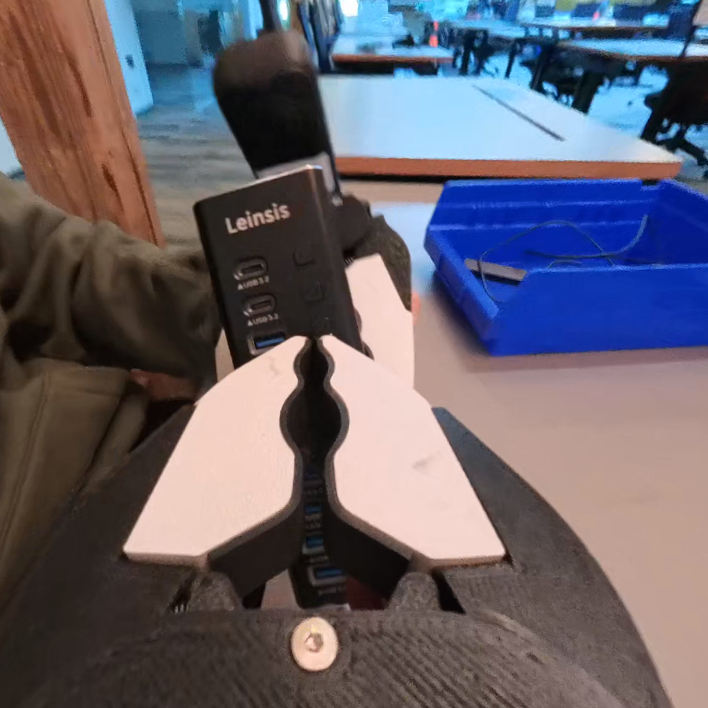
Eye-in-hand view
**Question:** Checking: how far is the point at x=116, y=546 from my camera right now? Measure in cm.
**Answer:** That's 6.0 cm.

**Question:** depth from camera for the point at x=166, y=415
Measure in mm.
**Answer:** It's roughly 344 mm from the lens.

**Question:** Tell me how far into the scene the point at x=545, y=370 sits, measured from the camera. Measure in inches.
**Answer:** Approximately 15.9 in.

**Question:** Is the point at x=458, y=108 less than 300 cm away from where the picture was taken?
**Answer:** yes

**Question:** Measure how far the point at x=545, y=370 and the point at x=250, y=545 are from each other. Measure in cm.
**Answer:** Looks like 39.3 cm.

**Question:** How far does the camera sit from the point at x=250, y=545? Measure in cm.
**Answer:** Maybe 6.4 cm.

